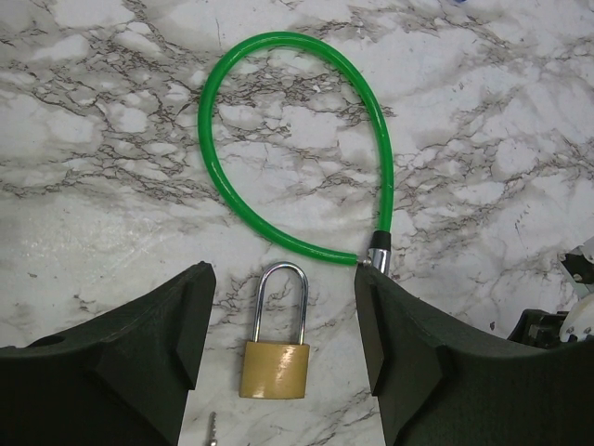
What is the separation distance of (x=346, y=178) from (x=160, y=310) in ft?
0.942

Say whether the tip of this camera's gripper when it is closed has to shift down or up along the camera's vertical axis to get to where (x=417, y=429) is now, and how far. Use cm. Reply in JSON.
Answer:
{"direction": "down", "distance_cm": 2.4}

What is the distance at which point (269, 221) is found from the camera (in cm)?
33.0

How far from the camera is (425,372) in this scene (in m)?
0.069

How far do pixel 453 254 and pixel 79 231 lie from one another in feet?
1.176

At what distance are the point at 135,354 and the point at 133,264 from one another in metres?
0.231

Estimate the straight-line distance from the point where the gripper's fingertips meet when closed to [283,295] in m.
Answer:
0.184

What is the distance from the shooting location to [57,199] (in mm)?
275

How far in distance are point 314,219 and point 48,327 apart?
0.229 meters

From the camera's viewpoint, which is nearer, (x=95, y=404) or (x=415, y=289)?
(x=95, y=404)

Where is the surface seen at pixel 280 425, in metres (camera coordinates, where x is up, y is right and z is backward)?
(-0.173, -0.017, -0.317)

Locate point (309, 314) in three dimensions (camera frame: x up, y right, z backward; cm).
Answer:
(-8.0, 0.9, -33.5)

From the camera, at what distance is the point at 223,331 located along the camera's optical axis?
30.8cm

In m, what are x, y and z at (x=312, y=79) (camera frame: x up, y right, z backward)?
(0.146, 0.012, -0.358)

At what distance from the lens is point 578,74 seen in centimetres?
49.7

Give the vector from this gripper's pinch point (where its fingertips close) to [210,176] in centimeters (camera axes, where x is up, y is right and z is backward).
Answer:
(6.3, -7.1, -16.6)

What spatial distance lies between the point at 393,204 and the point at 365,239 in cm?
5.0

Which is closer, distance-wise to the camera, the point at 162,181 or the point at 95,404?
the point at 95,404

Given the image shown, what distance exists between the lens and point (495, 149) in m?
0.431

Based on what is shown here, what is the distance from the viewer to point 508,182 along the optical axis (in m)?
0.433

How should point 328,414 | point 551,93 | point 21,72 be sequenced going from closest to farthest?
point 21,72 → point 328,414 → point 551,93

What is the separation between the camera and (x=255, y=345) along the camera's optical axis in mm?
302

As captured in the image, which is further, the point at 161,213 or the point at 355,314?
the point at 355,314

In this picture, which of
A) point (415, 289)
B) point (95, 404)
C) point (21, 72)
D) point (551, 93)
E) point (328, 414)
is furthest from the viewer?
point (551, 93)

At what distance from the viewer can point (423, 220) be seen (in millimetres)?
387

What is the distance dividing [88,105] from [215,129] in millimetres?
101

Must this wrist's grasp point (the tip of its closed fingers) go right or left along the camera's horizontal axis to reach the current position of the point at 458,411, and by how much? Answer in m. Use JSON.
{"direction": "right", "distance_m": 0.032}
